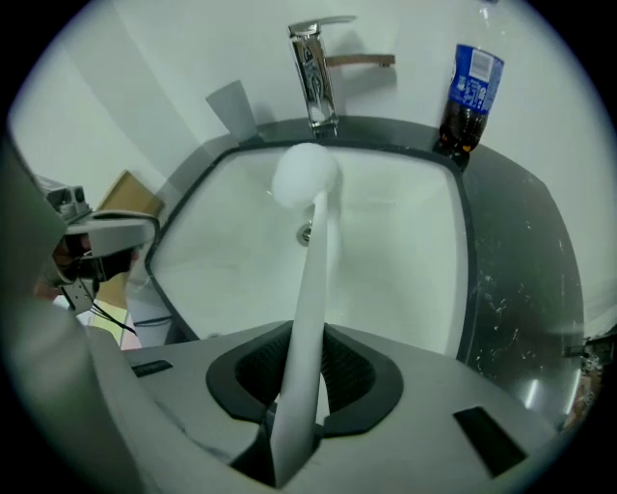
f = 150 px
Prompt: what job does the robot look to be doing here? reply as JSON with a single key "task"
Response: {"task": "cleaning a sink with a brush"}

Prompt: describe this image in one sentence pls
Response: A gripper holds a long white-handled tool with a round white head over a white basin set in a dark countertop, with a faucet and a bottle of dark drink behind it.

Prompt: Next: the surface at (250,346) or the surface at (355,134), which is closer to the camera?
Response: The surface at (250,346)

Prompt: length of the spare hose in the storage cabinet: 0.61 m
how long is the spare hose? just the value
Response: 0.61 m

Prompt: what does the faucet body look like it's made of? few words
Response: shiny chrome-like metal

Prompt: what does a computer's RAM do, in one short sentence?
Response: It temporarily holds the data and programs the computer is currently using.

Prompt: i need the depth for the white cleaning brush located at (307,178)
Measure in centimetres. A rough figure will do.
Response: Roughly 18 cm

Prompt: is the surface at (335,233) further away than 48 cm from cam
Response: No

